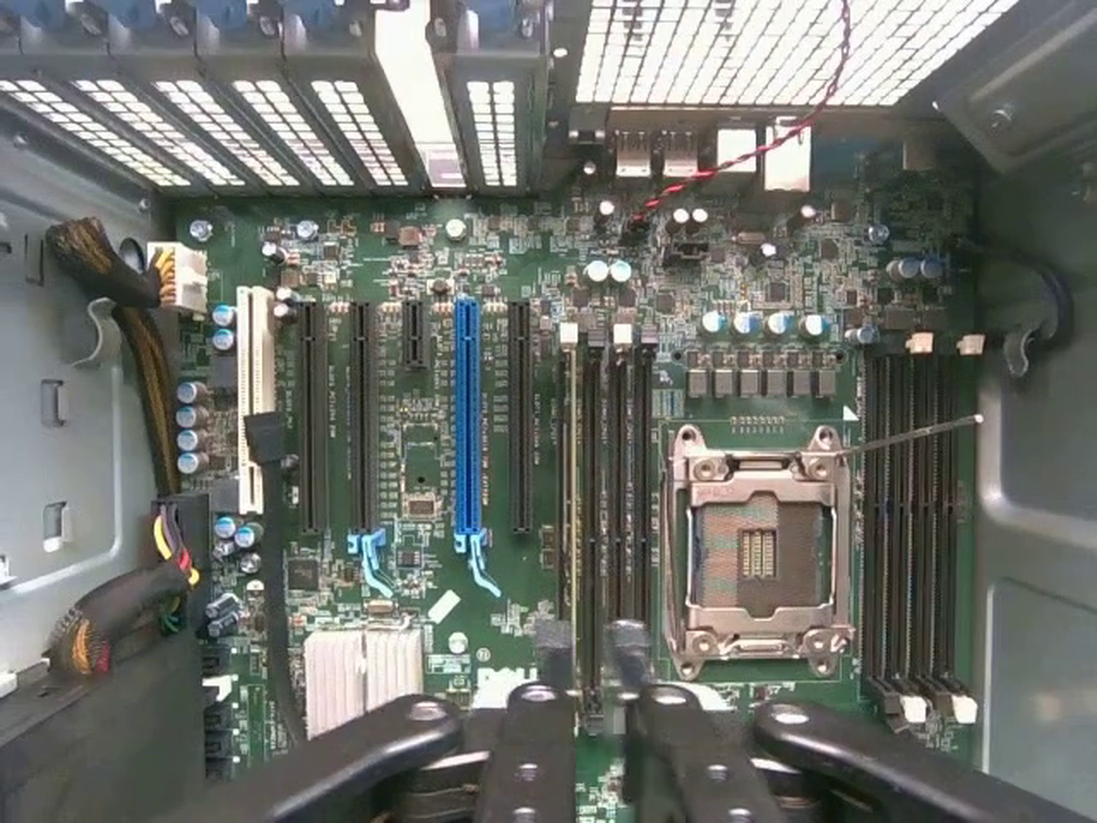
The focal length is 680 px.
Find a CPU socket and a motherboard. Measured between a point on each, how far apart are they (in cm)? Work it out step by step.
CPU socket: at (753, 549), depth ≈ 27.3 cm
Motherboard: at (431, 446), depth ≈ 27.1 cm
Gap across the image ≈ 13.7 cm
Depth gap = 27.3 − 27.1 = 0.2 cm
Total distance = √(gap across the image² + depth gap²) = √(13.7² + 0.2²) = 13.7 cm
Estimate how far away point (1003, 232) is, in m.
0.263
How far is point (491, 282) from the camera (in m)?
0.271
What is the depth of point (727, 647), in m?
0.272
